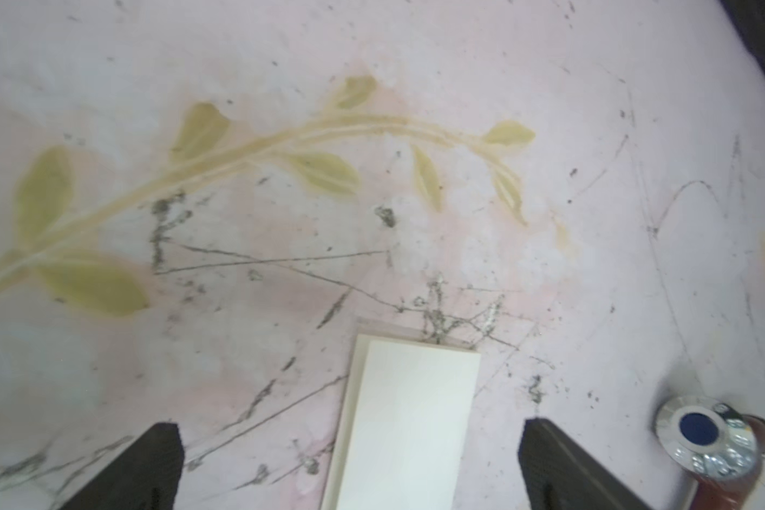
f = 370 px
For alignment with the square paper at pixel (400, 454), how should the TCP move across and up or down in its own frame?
right by 2.0 centimetres and down by 5.3 centimetres

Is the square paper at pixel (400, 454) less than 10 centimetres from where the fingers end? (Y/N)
Y

